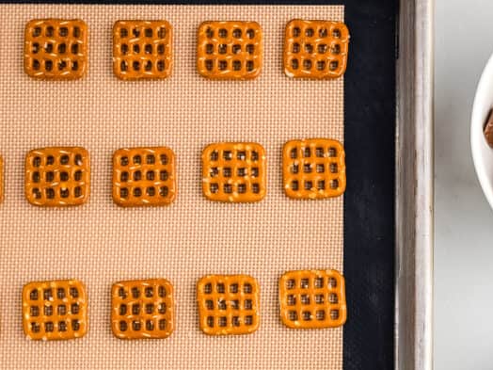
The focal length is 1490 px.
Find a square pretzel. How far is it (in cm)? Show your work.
Pixel: (312, 298)
Endpoints: (279, 297), (345, 300)
Apparent span = sqrt((345 - 279)**2 + (300 - 297)**2) = 66 px
Real span ~ 3.1 cm
Depth = focal length * real span / apparent span = 1490 * 3.1 / 66 = 70.0 cm
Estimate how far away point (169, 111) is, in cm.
71.4
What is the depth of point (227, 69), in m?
0.710
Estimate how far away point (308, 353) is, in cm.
71.0
